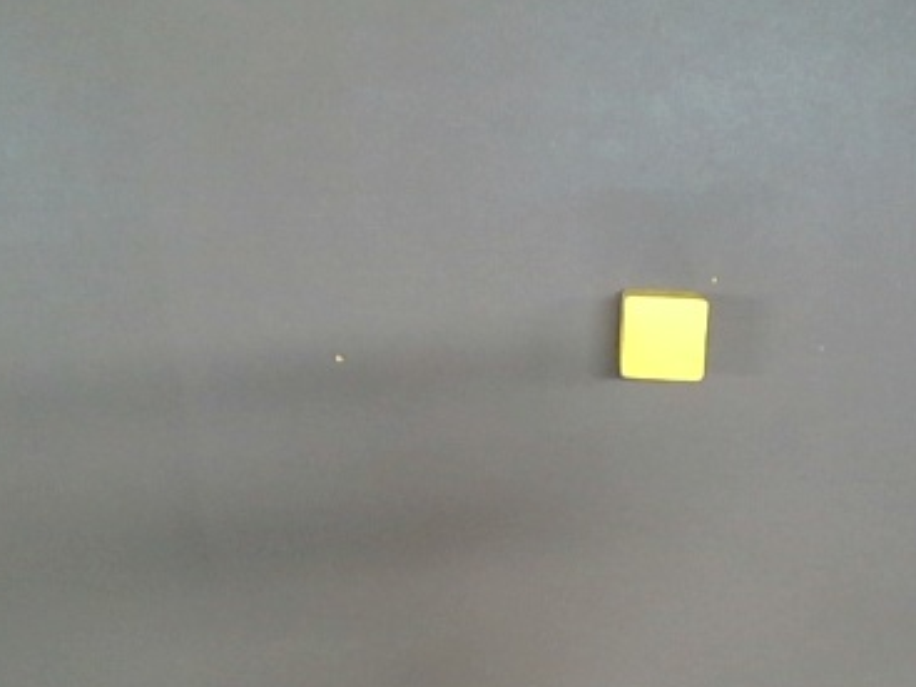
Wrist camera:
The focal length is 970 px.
[request] Edge to edge, how wide is the yellow block? No need to be exact.
[reply] 5cm.
